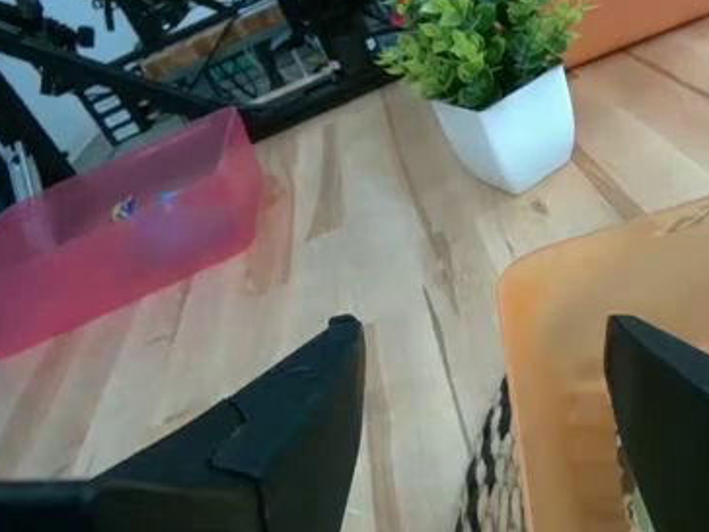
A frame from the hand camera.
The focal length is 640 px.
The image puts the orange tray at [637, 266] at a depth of twenty-three centimetres.
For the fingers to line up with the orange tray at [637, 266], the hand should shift six centimetres right.
